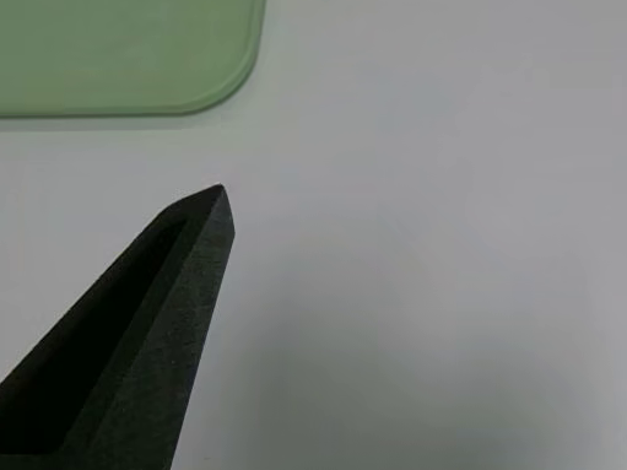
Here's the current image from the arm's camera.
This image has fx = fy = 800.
Operator: Please determine how far apart the surface at (369, 5) and the surface at (100, 34) are. Give it in centimetres.
Robot: 12.7 cm.
Operator: Please tell me the depth of the surface at (100, 34) as seen from the camera. Give it in centimetres.
Robot: 39.8 cm.
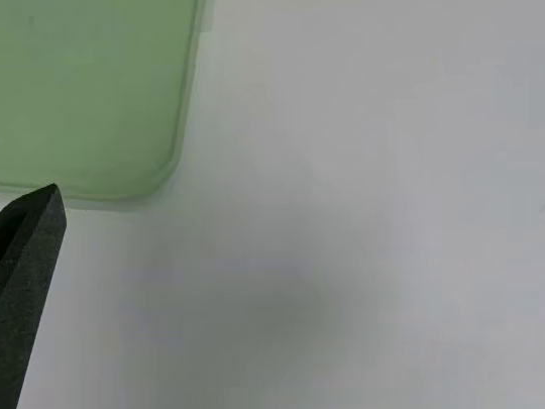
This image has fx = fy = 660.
Operator: Please determine how far apart the surface at (121, 383) and the surface at (471, 142) are. Give it in centimetres.
Robot: 22.3 cm.
Operator: Please tell me the depth of the surface at (212, 291) as seen from the camera. Give it in centimetres.
Robot: 34.2 cm.
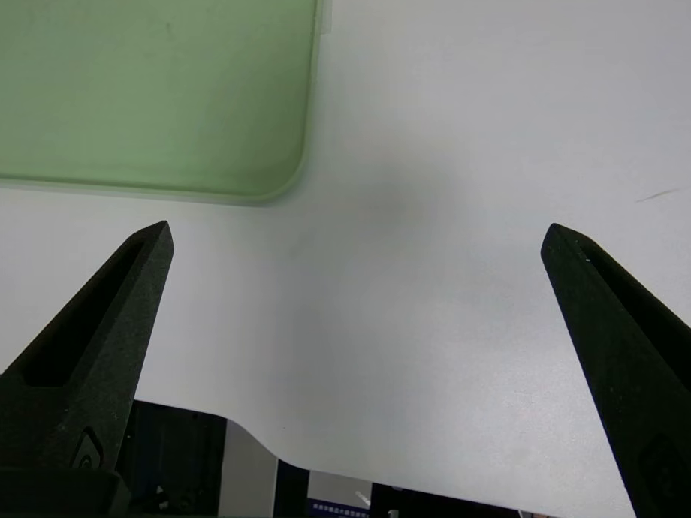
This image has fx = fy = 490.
Operator: Please determine how far apart the surface at (151, 248) and the surface at (513, 27) are. Give it in centimetres.
Robot: 27.0 cm.
Operator: Please tell me the depth of the surface at (493, 311) as seen from the camera. Give it in centimetres.
Robot: 29.3 cm.
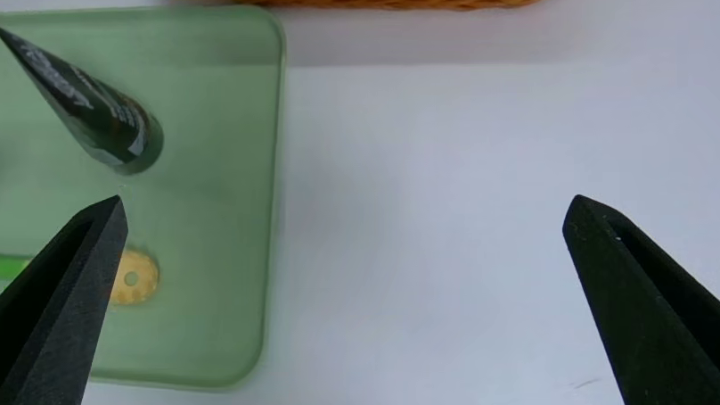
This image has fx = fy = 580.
Operator: Please determine how far apart the surface at (582, 126) and the surface at (194, 245) are. Give it in centimetres.
Robot: 27.1 cm.
Operator: Please tell me the depth of the surface at (102, 25) as seen from the camera. Give it in centimetres.
Robot: 43.0 cm.
